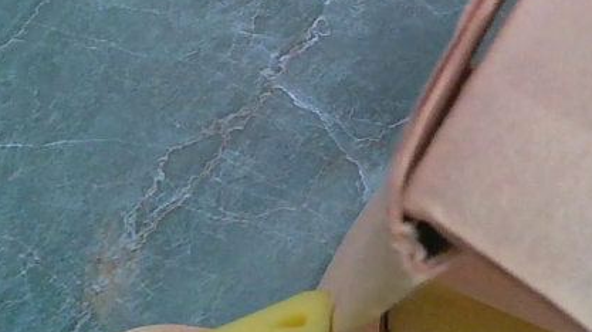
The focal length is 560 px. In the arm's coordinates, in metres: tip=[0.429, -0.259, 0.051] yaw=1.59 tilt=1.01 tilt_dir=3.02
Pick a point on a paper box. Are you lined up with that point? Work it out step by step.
Paper box: pixel (577, 180)
Going straight down, the gripper lands at: (357, 304)
Gap right in the picture ≈ 0.008 m
Gap up in the picture ≈ 0.000 m
Picture right, in the arm's axes = (cos(yaw), sin(yaw)) = (cos(1.59), sin(1.59)) = (-0.019, 1.000)
Picture up, in the arm's axes = (-sin(yaw), cos(yaw)) = (-1.000, -0.019)
Move = gap right × picture right + gap up × picture up = 0.008 × (-0.019, 1.000) + 0.000 × (-1.000, -0.019) = (0.000, 0.008) m
New position = tip + move = (0.429, -0.259) + (0.000, 0.008) = (0.429, -0.251) m
Distance to move = √(0.000² + 0.008²) = 0.008 m
Lined up (within 0.02 m)? 0.008 < 0.02, so yes
